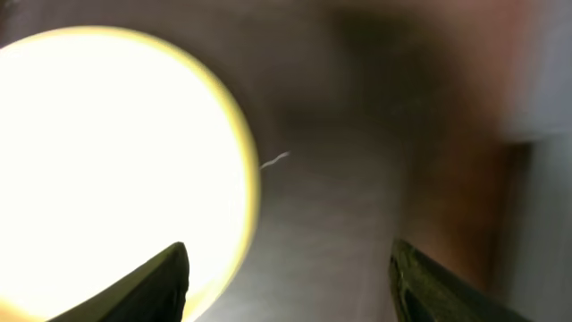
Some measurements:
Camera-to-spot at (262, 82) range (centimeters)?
~20.2 cm.
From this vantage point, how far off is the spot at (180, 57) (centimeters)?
~18.0 cm.
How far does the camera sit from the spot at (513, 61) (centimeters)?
~23.2 cm.
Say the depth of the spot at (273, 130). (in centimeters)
~20.1 cm.
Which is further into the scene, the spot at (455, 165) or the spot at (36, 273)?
The spot at (455, 165).
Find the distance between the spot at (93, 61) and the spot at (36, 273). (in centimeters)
~13.4 cm.
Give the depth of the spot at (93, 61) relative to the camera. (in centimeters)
~18.1 cm.
